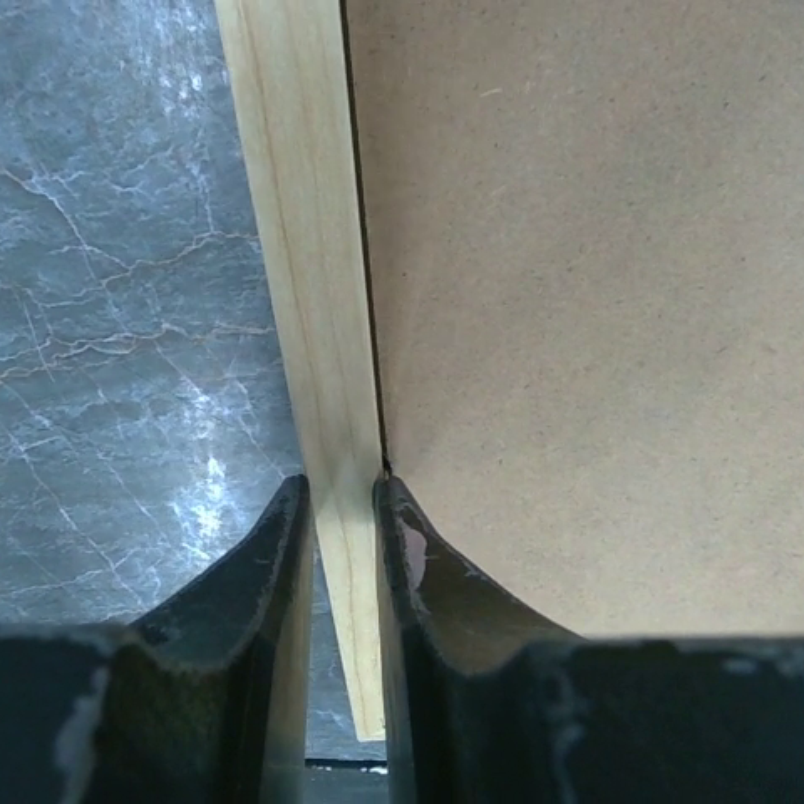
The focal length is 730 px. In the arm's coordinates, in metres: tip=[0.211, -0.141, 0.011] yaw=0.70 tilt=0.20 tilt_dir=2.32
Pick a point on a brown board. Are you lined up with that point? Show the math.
Brown board: at (711, 196)
Spot straight below the gripper: (345, 487)
Offset right in the image ≈ 0.057 m
Offset up in the image ≈ 0.063 m
Image right, in the arm's axes = (cos(yaw), sin(yaw)) = (cos(0.70), sin(0.70)) = (0.765, 0.644)
Image up, in the arm's axes = (-sin(yaw), cos(yaw)) = (-0.644, 0.765)
Move = offset right * image right + offset up * image up = 0.057 * (0.765, 0.644) + 0.063 * (-0.644, 0.765) = (0.003, 0.085) m
New position = tip + move = (0.211, -0.141) + (0.003, 0.085) = (0.214, -0.056) m
Length of the move = sqrt(0.003^2 + 0.085^2) = 0.085 m
Lined up (within 0.02 m)? 0.085 >= 0.02, so no
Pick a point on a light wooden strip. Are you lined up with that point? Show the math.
Light wooden strip: at (287, 141)
Spot straight below the gripper: (345, 487)
Offset right in the image ≈ -0.008 m
Offset up in the image ≈ 0.072 m
Image right, in the arm's axes = (cos(yaw), sin(yaw)) = (cos(0.70), sin(0.70)) = (0.765, 0.644)
Image up, in the arm's axes = (-sin(yaw), cos(yaw)) = (-0.644, 0.765)
Move = offset right * image right + offset up * image up = -0.008 * (0.765, 0.644) + 0.072 * (-0.644, 0.765) = (-0.052, 0.050) m
New position = tip + move = (0.211, -0.141) + (-0.052, 0.050) = (0.159, -0.091) m
Length of the move = sqrt((-0.052)^2 + 0.050^2) = 0.072 m
Lined up (within 0.02 m)? 0.072 >= 0.02, so no
